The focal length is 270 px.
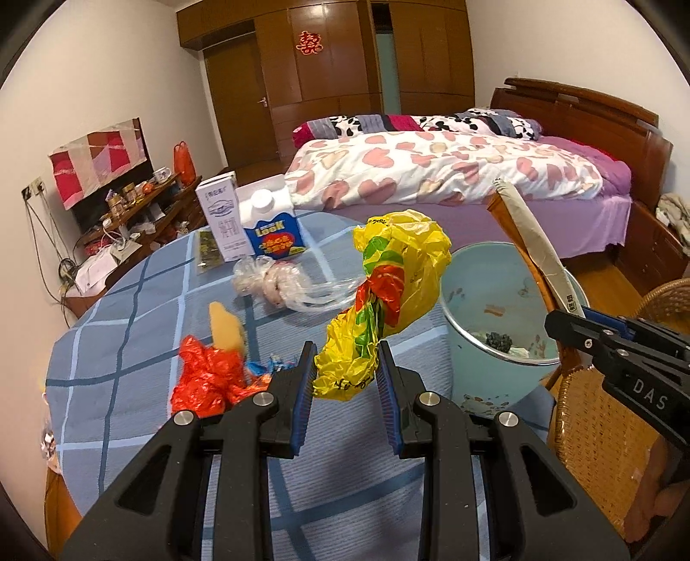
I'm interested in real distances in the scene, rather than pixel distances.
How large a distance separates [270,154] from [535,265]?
13.107ft

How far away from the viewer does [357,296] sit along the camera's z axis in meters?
0.12

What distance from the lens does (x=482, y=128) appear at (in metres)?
1.37

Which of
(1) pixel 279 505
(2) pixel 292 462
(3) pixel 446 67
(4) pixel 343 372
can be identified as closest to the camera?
(4) pixel 343 372

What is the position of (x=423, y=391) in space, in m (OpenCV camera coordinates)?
(0.027, 0.038, 0.086)

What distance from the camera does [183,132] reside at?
7.458 ft

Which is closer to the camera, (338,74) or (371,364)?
(371,364)

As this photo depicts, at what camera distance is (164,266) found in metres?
0.41

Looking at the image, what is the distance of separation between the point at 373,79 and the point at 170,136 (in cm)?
236.9

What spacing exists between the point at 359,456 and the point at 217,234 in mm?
343

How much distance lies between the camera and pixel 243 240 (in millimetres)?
376

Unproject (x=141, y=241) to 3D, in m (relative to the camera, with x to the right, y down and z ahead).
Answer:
(-1.118, -0.228, 1.134)

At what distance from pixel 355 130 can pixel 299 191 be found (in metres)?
0.97

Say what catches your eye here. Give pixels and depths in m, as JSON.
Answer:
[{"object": "crumpled yellow bag", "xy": [388, 297], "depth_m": 0.117}]

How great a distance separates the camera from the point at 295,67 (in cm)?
231.8

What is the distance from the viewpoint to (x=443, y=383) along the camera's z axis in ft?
0.65

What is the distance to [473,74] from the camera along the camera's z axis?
7.945ft

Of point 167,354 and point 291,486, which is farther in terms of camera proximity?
point 167,354
